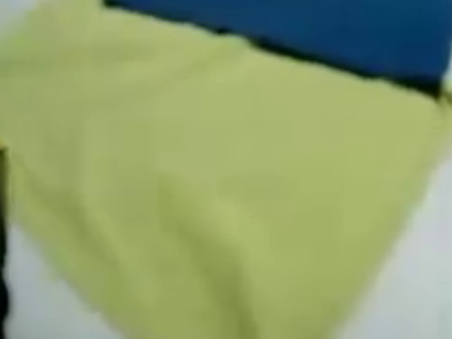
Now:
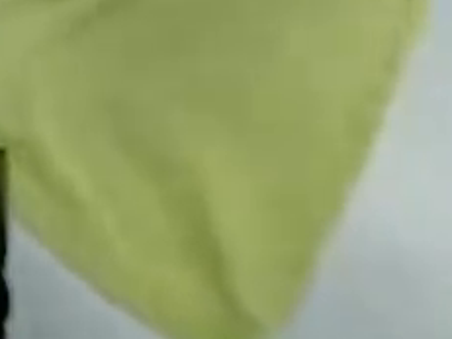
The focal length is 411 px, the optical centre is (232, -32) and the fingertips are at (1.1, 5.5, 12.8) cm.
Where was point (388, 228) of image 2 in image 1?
[406, 321]
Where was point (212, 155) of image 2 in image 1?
[248, 236]
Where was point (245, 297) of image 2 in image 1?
out of view
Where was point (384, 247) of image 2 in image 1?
[401, 338]
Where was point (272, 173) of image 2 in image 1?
[304, 259]
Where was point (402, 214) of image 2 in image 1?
[413, 307]
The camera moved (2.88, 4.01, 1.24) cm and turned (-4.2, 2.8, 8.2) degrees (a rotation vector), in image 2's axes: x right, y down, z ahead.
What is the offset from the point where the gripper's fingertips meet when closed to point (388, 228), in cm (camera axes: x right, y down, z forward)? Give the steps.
Same point in image 1: (406, 321)
Lens distortion: too large to triangulate
Depth by eye ≈ 13.9 cm
Right of the camera ≈ 6.6 cm
Down from the camera ≈ 10.9 cm
From the fingertips = (right, down, depth) - fingertips = (6.6, 10.9, 13.9) - (1.1, 5.5, 12.8) = (5.5, 5.4, 1.1) cm
Would closing now pinch that exact spot? no
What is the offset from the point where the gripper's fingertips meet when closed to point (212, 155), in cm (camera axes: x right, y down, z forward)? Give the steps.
Same point in image 1: (248, 236)
Lens distortion: too large to triangulate
Depth by eye ≈ 18.1 cm
Right of the camera ≈ -1.0 cm
Down from the camera ≈ 8.9 cm
From the fingertips = (right, down, depth) - fingertips = (-1.0, 8.9, 18.1) - (1.1, 5.5, 12.8) = (-2.1, 3.4, 5.3) cm
Would closing now pinch that exact spot? no
